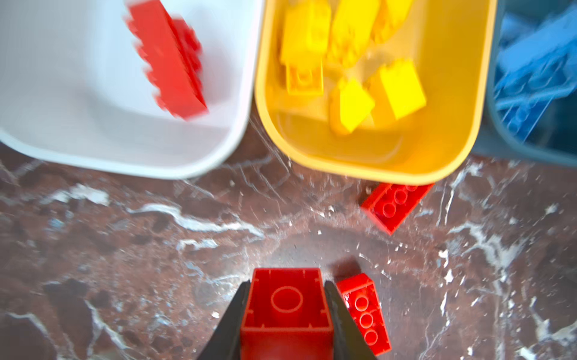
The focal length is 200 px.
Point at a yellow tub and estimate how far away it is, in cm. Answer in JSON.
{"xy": [411, 153], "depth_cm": 18.9}
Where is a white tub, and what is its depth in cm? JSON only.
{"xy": [81, 115], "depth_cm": 17.2}
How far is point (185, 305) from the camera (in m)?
0.193
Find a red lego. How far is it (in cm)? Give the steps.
Pixel: (293, 321)
Endpoints: (244, 314), (329, 314)
Apparent span = 329 - 244 = 85 px
Real span ≈ 3.2 cm
Distance from the camera = focal length × real span / apparent span = 200 × 3.2 / 85 = 7.5 cm
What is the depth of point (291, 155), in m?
0.134
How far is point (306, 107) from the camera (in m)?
0.198
